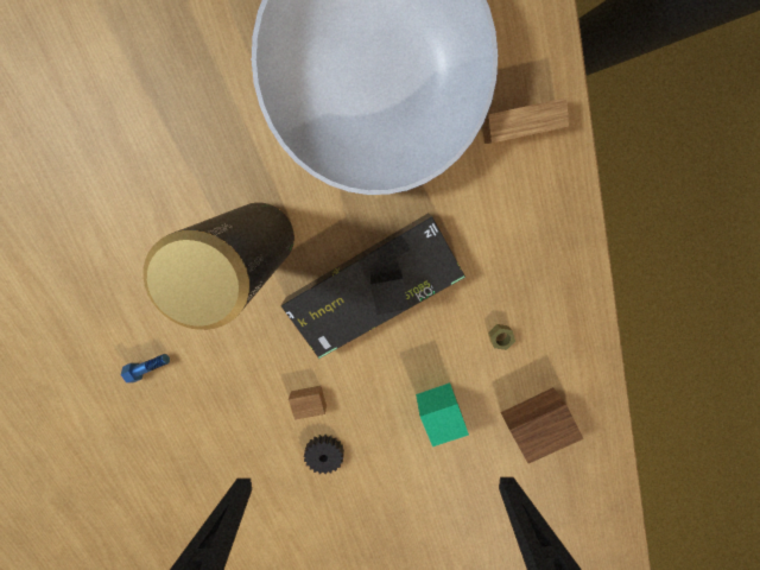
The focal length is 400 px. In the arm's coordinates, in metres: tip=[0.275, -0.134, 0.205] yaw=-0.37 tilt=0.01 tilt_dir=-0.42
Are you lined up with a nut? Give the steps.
Nut: at (505, 342)
Where the gripper would land: (373, 293)
Offset right in the image ≈ 0.118 m
Offset up in the image ≈ -0.060 m
Image right, in the arm's axes = (cos(yaw), sin(yaw)) = (cos(-0.37), sin(-0.37)) = (0.932, -0.362)
Image up, in the arm's axes = (-sin(yaw), cos(yaw)) = (0.362, 0.932)
Move = offset right × image right + offset up × image up = 0.118 × (0.932, -0.362) + (-0.060) × (0.362, 0.932) = (0.088, -0.099) m
Target = tip + move = (0.275, -0.134) + (0.088, -0.099) = (0.363, -0.233) m
Distance to move = √(0.088² + (-0.099)²) = 0.132 m
Lined up (within 0.02 m)? 0.132 ≥ 0.02, so no
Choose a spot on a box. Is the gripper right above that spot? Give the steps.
Box: at (348, 290)
Where the gripper would land: (373, 293)
Offset right in the image ≈ -0.019 m
Offset up in the image ≈ -0.006 m
Image right, in the arm's axes = (cos(yaw), sin(yaw)) = (cos(-0.37), sin(-0.37)) = (0.932, -0.362)
Image up, in the arm's axes = (-sin(yaw), cos(yaw)) = (0.362, 0.932)
Move = offset right × image right + offset up × image up = -0.019 × (0.932, -0.362) + (-0.006) × (0.362, 0.932) = (-0.020, 0.001) m
Target = tip + move = (0.275, -0.134) + (-0.020, 0.001) = (0.255, -0.133) m
Distance to move = √((-0.020)² + 0.001²) = 0.02002 m
Lined up (within 0.02 m)? 0.02002 ≥ 0.02, so no
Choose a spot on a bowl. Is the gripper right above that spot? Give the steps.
Bowl: at (374, 86)
Where the gripper would land: (373, 293)
Offset right in the image ≈ 0.001 m
Offset up in the image ≈ 0.145 m
Image right, in the arm's axes = (cos(yaw), sin(yaw)) = (cos(-0.37), sin(-0.37)) = (0.932, -0.362)
Image up, in the arm's axes = (-sin(yaw), cos(yaw)) = (0.362, 0.932)
Move = offset right × image right + offset up × image up = 0.001 × (0.932, -0.362) + 0.145 × (0.362, 0.932) = (0.053, 0.135) m
Target = tip + move = (0.275, -0.134) + (0.053, 0.135) = (0.328, 0.001) m
Distance to move = √(0.053² + 0.135²) = 0.145 m
Lined up (within 0.02 m)? 0.145 ≥ 0.02, so no
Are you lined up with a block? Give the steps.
Block: at (308, 403)
Where the gripper would land: (373, 293)
Offset right in the image ≈ -0.058 m
Offset up in the image ≈ -0.116 m
Image right, in the arm's axes = (cos(yaw), sin(yaw)) = (cos(-0.37), sin(-0.37)) = (0.932, -0.362)
Image up, in the arm's axes = (-sin(yaw), cos(yaw)) = (0.362, 0.932)
Move = offset right × image right + offset up × image up = -0.058 × (0.932, -0.362) + (-0.116) × (0.362, 0.932) = (-0.096, -0.087) m
Target = tip + move = (0.275, -0.134) + (-0.096, -0.087) = (0.179, -0.221) m
Distance to move = √((-0.096)² + (-0.087)²) = 0.130 m
Lined up (within 0.02 m)? 0.130 ≥ 0.02, so no
